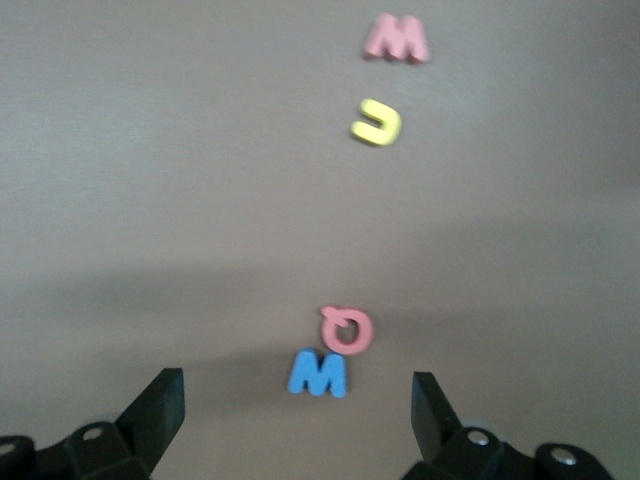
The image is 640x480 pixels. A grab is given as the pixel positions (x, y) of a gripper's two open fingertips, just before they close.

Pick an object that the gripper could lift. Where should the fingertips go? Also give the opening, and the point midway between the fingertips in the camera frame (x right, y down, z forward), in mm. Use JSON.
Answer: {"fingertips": [[341, 110], [408, 139]], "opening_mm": 45, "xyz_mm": [33, -74, 241]}

